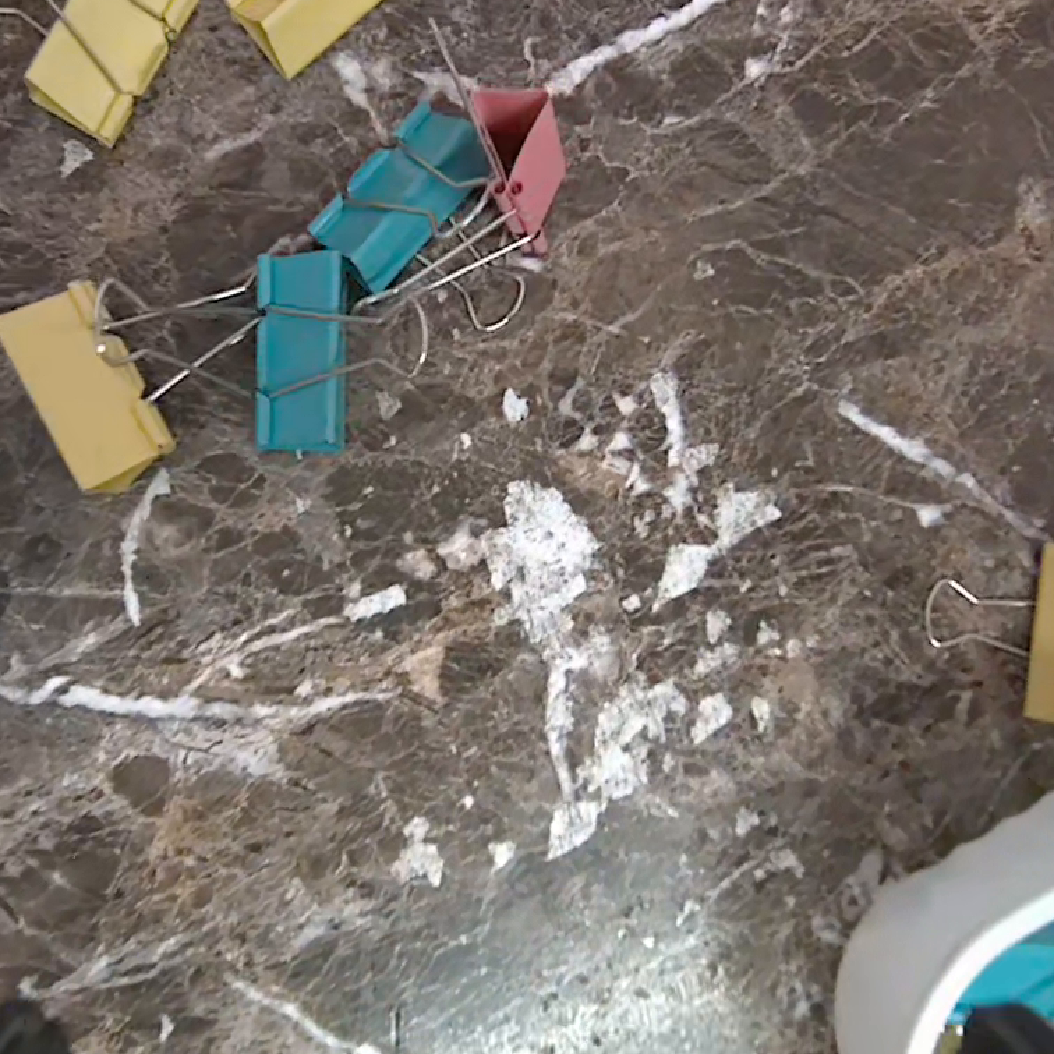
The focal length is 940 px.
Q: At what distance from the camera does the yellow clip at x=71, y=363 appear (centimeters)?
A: 25.4
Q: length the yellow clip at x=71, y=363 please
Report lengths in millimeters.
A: 52
